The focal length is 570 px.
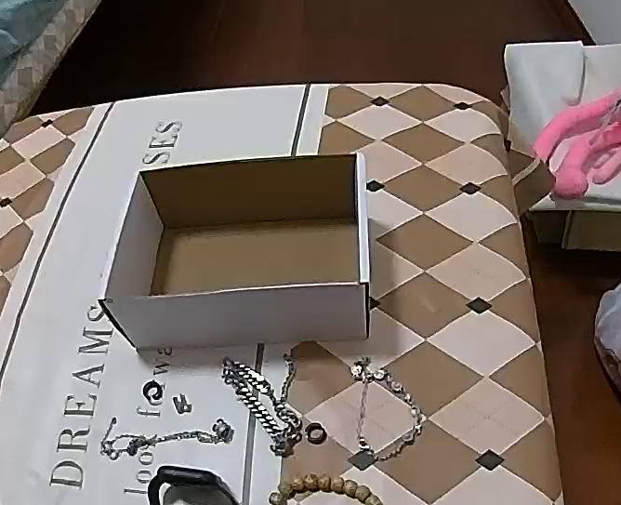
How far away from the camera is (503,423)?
0.360m

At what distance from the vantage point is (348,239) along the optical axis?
0.468 metres

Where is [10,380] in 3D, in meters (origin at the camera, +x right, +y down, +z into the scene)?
(-0.255, 0.092, 0.424)

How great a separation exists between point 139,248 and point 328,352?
171mm

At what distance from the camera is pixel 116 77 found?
148.4cm

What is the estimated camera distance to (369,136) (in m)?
0.547

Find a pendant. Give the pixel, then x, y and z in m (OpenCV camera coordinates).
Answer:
(164,436), at (-0.107, 0.124, 0.382)

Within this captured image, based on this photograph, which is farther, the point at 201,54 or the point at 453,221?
the point at 201,54

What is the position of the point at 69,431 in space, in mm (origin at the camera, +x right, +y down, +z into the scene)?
(-188, 124, 392)

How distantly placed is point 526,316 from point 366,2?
1443 mm

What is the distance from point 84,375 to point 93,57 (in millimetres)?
1430

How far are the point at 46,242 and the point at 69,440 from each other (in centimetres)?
20.4

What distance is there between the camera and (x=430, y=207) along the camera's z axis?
0.484m

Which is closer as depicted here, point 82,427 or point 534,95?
point 82,427

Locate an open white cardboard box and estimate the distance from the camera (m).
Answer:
(251, 311), 0.382 m

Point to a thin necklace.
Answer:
[389,411]

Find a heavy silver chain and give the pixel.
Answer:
[259, 403]

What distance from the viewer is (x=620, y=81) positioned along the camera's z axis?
3.177ft

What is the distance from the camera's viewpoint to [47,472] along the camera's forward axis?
37.4cm

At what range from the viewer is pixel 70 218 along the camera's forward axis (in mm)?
526

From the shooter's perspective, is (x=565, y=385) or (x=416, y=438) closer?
(x=416, y=438)
